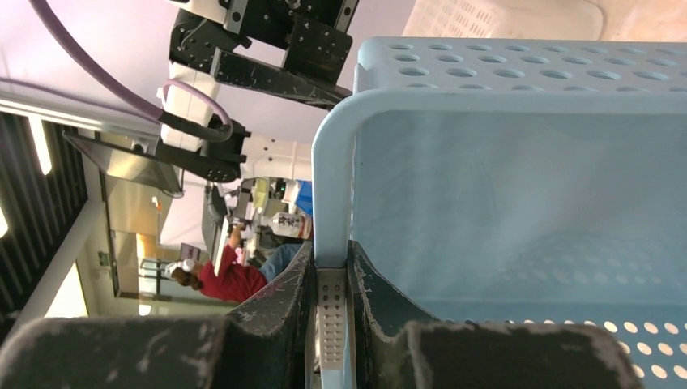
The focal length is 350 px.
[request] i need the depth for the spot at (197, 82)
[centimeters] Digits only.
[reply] 38.0
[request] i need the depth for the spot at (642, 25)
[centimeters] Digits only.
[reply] 34.2
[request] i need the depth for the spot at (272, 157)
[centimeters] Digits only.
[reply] 56.3
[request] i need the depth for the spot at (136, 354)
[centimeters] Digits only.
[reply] 3.1
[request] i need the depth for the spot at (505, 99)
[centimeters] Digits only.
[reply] 9.4
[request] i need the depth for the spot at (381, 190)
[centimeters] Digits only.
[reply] 19.8
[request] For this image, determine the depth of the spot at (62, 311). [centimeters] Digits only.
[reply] 390.7
